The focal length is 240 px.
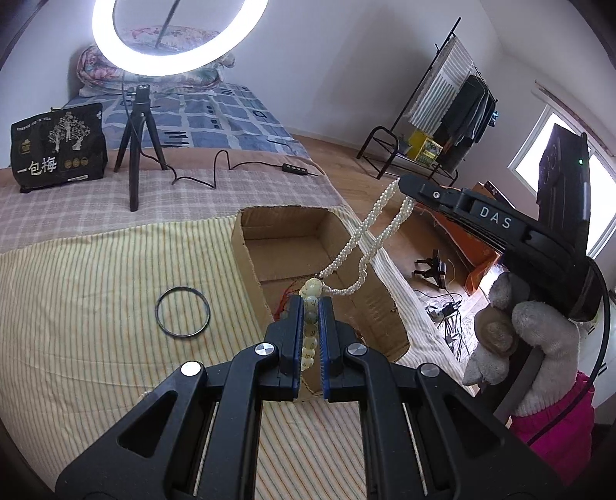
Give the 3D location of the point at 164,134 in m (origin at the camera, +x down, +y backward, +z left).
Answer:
(-0.302, -0.522, 0.405)

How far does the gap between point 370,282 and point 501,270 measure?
2.43 metres

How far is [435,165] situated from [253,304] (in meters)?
2.50

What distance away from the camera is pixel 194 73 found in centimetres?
75.7

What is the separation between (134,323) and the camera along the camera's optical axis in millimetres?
205

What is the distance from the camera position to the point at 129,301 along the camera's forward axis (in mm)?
219

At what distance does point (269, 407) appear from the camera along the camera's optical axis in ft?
0.69

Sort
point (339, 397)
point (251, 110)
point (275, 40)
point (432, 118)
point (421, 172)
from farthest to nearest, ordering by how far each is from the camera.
point (421, 172)
point (432, 118)
point (275, 40)
point (251, 110)
point (339, 397)

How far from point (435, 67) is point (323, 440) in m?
2.18

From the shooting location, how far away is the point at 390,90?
5.766 feet

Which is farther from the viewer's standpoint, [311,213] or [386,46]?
[386,46]

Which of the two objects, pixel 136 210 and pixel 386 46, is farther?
pixel 386 46

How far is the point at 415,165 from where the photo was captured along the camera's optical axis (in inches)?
98.73

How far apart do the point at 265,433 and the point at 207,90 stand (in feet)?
3.98

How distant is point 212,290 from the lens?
28.3 centimetres

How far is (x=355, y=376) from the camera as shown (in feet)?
0.23

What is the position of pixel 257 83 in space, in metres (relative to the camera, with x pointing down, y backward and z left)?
(-1.097, -1.339, 0.354)
